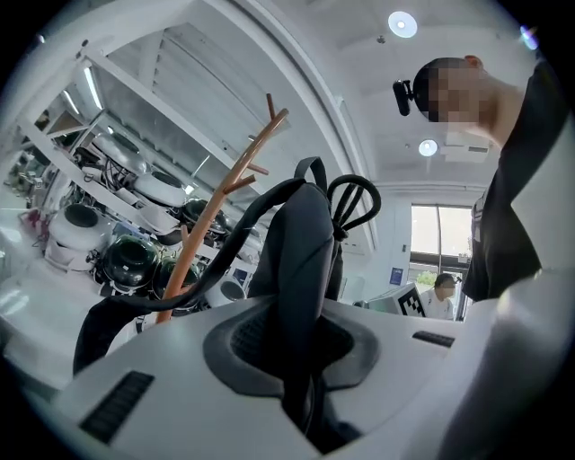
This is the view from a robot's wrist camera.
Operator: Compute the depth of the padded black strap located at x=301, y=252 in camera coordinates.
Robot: About 8.7 centimeters.
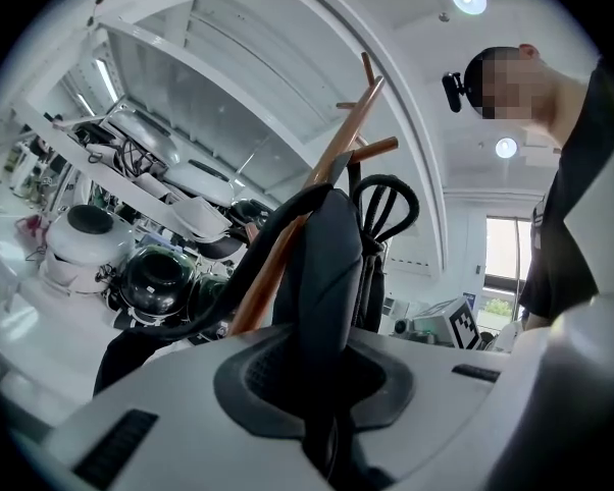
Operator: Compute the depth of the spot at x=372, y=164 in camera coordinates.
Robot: About 139.5 centimeters.
